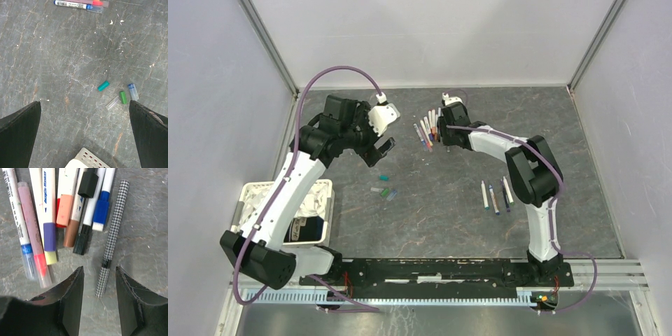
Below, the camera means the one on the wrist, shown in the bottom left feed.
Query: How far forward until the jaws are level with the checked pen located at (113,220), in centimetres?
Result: Only counting the approach direction, the checked pen located at (113,220) is forward of the fingertip plane by 4.7 centimetres.
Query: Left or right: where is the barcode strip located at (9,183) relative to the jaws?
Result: Relative to the gripper, the barcode strip located at (9,183) is on the left.
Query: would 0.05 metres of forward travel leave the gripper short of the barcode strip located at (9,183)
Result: yes
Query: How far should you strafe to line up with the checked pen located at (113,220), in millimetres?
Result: The left-right offset of the checked pen located at (113,220) with respect to the end effector is 14 millimetres right.
